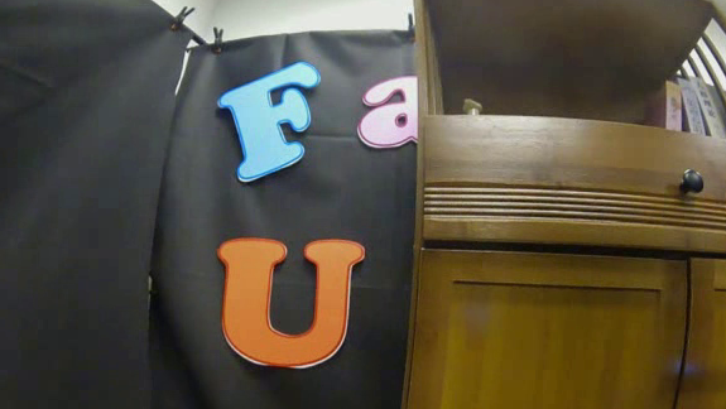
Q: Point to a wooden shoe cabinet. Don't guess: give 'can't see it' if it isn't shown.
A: column 543, row 202
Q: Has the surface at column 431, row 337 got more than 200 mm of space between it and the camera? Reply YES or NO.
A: YES
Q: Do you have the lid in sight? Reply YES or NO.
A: NO
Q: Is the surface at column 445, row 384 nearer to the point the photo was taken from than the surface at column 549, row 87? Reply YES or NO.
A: YES
